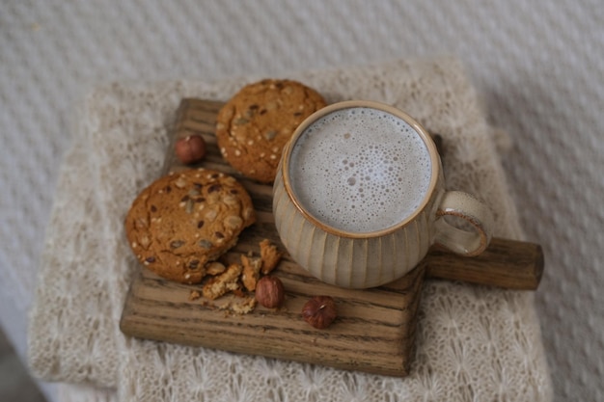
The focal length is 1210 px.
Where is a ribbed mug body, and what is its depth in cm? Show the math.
Location: (352, 250)
Edge pixels: (279, 234), (425, 252)
Size in pixels = √((425 − 279)² + (252 − 234)²) = 147 px
True size ≈ 8.2 cm
Depth = focal length × true size / size in pixels = 1210 × 8.2 / 147 = 67.5 cm
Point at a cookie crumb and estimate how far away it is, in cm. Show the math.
Location: (223, 282)
Edge pixels: (204, 296), (242, 267)
Size in pixels = √((242 − 204)² + (296 − 267)²) = 48 px
True size ≈ 2.9 cm
Depth = focal length × true size / size in pixels = 1210 × 2.9 / 48 = 73.1 cm
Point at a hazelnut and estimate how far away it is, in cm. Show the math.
Location: (319, 311)
Edge pixels: (304, 318), (335, 305)
Size in pixels = √((335 − 304)² + (318 − 305)²) = 34 px
True size ≈ 2.0 cm
Depth = focal length × true size / size in pixels = 1210 × 2.0 / 34 = 71.2 cm
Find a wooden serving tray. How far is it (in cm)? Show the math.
Location: (285, 328)
Edge pixels: (137, 276), (534, 287)
Size in pixels = √((534 − 137)² + (287 − 276)²) = 397 px
True size ≈ 23.4 cm
Depth = focal length × true size / size in pixels = 1210 × 23.4 / 397 = 71.3 cm
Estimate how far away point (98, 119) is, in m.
0.80
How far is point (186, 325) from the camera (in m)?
0.71
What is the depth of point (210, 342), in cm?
71.4
